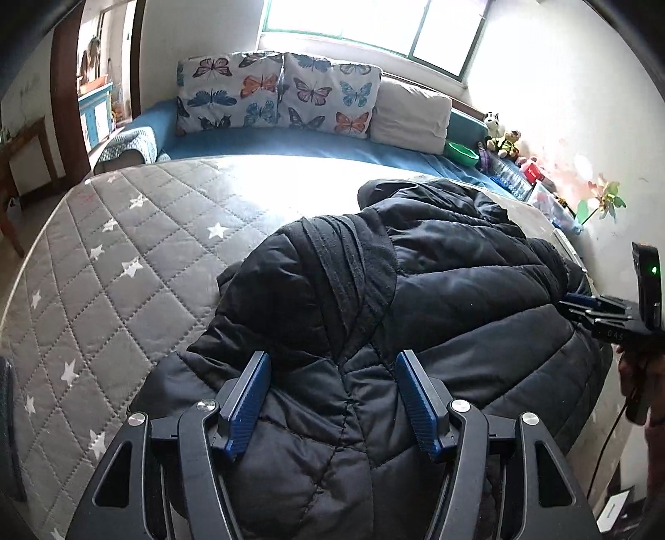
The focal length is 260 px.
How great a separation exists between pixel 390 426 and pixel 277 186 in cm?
36.7

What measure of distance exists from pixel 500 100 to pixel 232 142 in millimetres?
2446

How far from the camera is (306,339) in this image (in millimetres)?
135

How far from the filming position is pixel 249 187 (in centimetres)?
35.8

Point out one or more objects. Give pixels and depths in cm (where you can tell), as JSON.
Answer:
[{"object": "green bowl", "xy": [461, 153], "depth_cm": 165.3}, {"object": "large black quilted puffer jacket", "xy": [415, 298], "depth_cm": 15.0}, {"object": "white pillow", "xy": [408, 115], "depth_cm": 156.4}, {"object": "doorway", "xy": [98, 78]}, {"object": "grey star-patterned mattress", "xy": [125, 257], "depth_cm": 23.6}]

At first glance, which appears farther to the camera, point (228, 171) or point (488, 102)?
point (488, 102)

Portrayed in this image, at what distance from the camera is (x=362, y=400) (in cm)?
11.9

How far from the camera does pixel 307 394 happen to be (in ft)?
0.389

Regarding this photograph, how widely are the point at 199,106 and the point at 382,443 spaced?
1957 mm

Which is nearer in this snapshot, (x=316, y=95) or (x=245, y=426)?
(x=245, y=426)

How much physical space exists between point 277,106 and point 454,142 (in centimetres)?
150.3

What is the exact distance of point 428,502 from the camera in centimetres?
8.3

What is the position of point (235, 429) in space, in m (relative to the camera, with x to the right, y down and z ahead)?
(-0.034, 0.046, 0.072)

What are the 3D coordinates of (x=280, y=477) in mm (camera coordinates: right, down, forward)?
(-23, 78, 84)

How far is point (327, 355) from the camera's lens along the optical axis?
136 millimetres

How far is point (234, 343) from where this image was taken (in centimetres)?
13.2

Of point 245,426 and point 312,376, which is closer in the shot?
point 245,426

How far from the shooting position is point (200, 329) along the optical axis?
216mm
